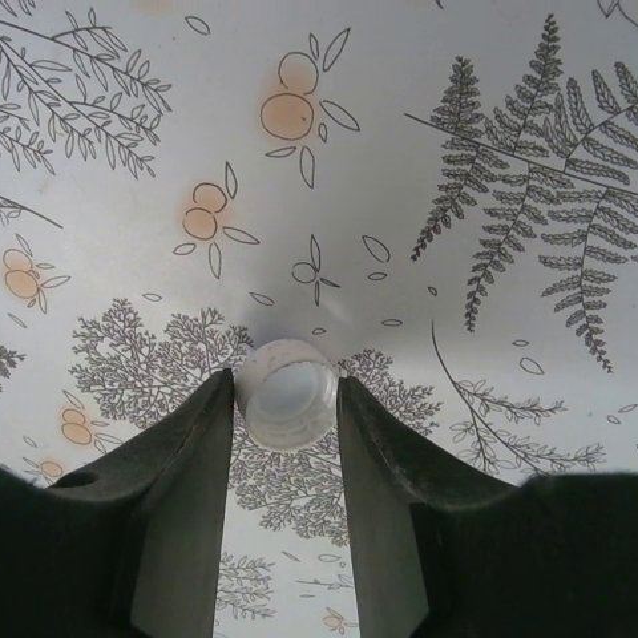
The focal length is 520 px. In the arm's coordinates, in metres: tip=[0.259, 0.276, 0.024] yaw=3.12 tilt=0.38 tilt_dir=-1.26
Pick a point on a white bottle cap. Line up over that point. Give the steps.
White bottle cap: at (286, 391)
Spot straight below the gripper: (284, 384)
Offset right in the image: about 0.001 m
Offset up in the image: about 0.001 m
Image right, in the arm's axes = (cos(yaw), sin(yaw)) = (cos(3.12), sin(3.12)) = (-1.000, 0.022)
Image up, in the arm's axes = (-sin(yaw), cos(yaw)) = (-0.022, -1.000)
Move = offset right * image right + offset up * image up = 0.001 * (-1.000, 0.022) + 0.001 * (-0.022, -1.000) = (-0.001, -0.001) m
New position = tip + move = (0.259, 0.276) + (-0.001, -0.001) = (0.258, 0.275) m
Distance to move = sqrt((-0.001)^2 + (-0.001)^2) = 0.001 m
Lined up already (within 0.02 m)? 0.001 < 0.02, so yes
